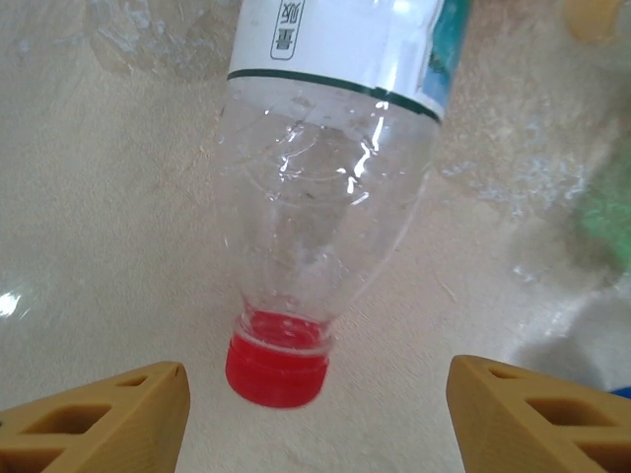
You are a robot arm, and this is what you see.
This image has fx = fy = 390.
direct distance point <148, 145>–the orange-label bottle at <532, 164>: not found
the red cap z distance from camera: 0.108 meters
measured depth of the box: not found
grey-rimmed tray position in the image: can't see any grey-rimmed tray
